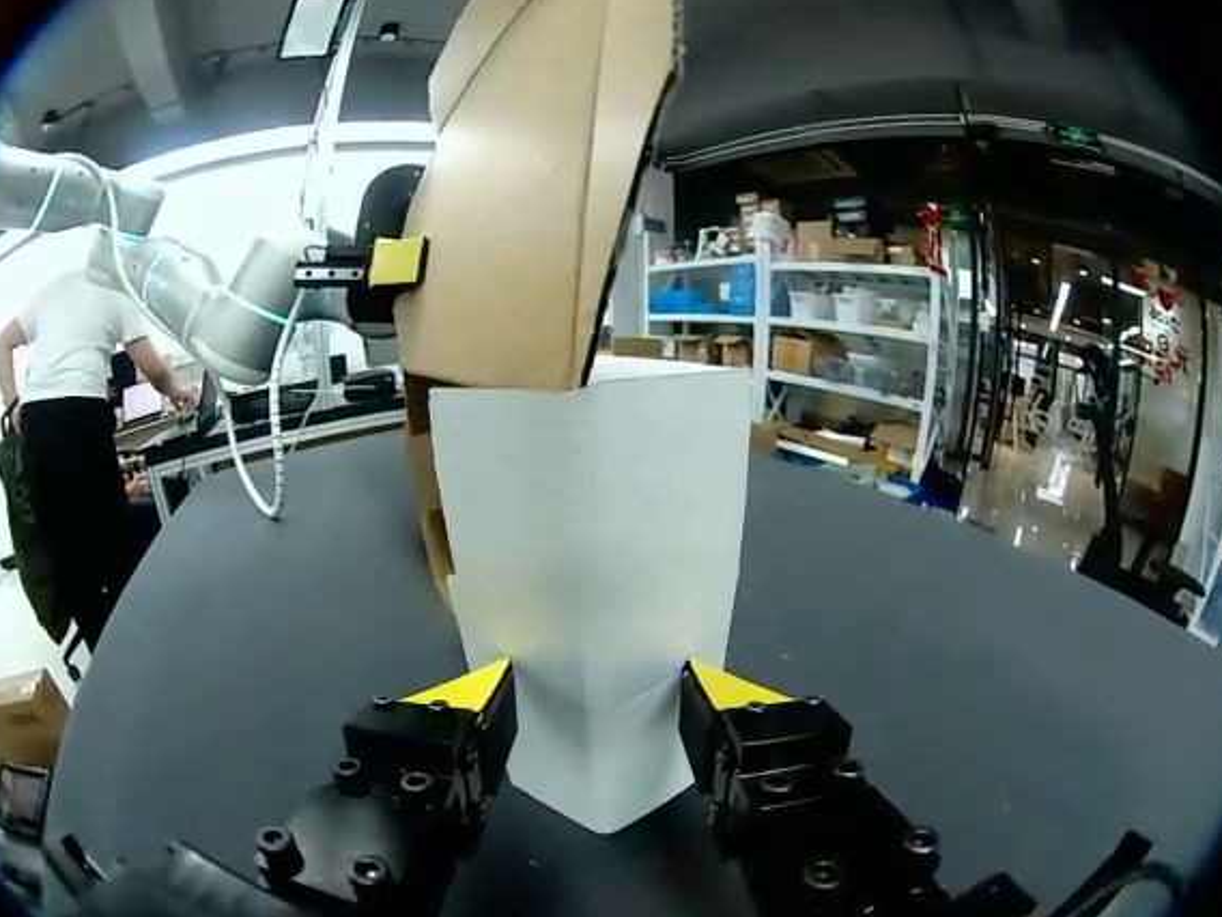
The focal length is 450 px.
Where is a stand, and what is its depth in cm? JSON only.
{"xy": [588, 571], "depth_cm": 8.5}
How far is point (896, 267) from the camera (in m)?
1.732
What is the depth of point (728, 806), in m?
0.067
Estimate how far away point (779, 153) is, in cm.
249.7
